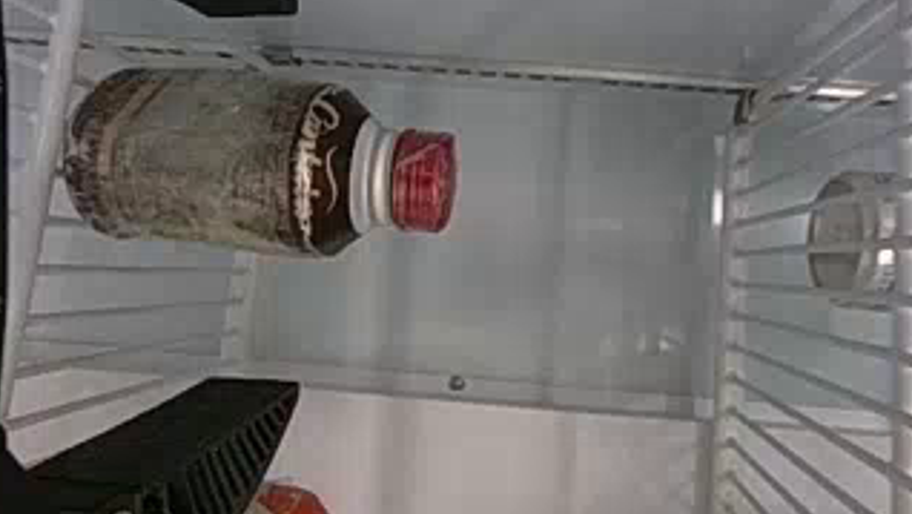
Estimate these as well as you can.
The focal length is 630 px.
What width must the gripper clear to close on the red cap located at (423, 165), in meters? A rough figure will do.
I'd estimate 0.02 m.
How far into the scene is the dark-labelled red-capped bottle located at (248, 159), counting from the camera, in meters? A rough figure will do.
Maybe 0.20 m.
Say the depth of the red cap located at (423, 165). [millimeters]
Its depth is about 220 mm.
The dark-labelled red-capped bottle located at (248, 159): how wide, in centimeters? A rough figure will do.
I'd put it at 6 cm.
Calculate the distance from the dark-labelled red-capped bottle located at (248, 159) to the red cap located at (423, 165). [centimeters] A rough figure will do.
Straight line: 6 cm.
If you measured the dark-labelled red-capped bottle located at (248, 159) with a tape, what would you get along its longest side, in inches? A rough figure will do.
Around 5 in long.
